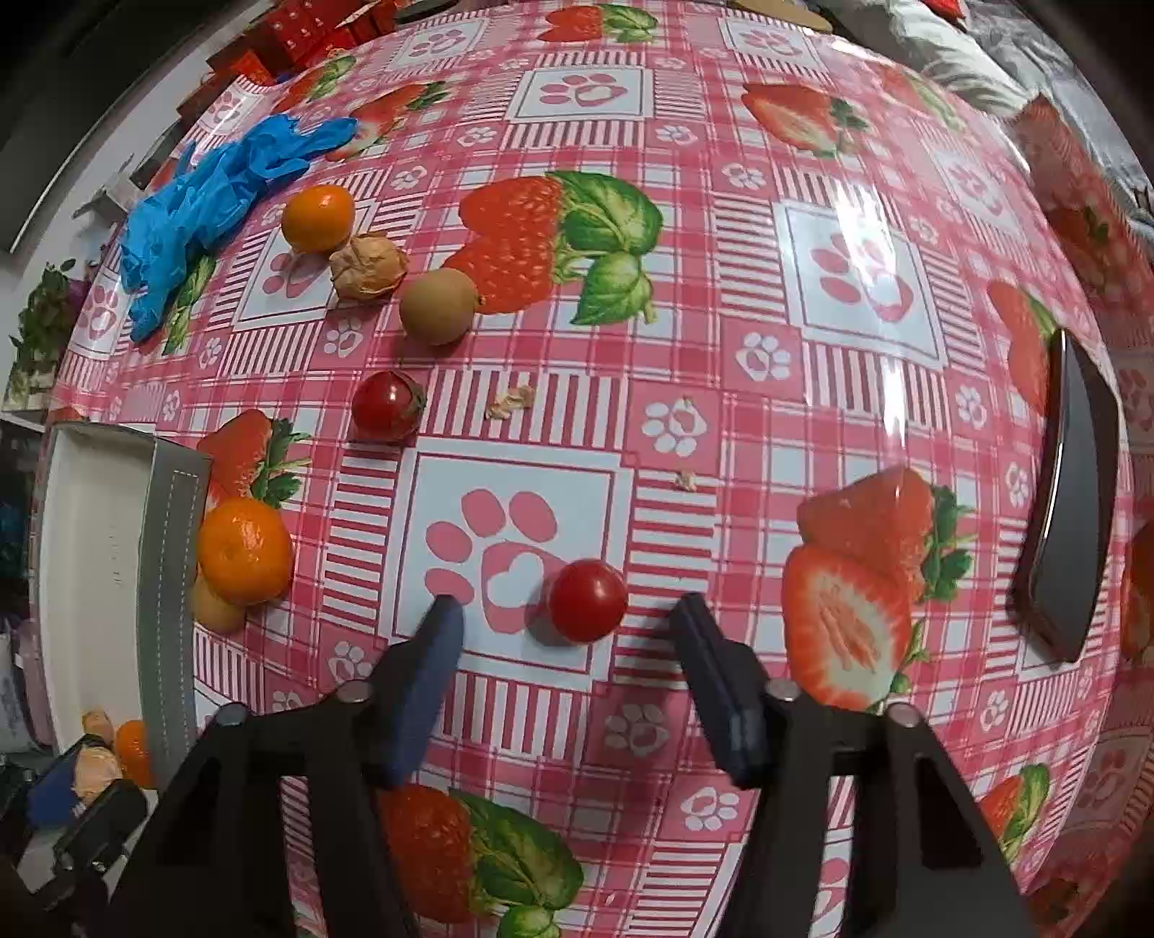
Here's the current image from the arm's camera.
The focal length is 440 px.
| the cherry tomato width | 24 mm. |
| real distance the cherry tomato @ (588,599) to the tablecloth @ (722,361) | 88 mm. |
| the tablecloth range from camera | 137 mm. |
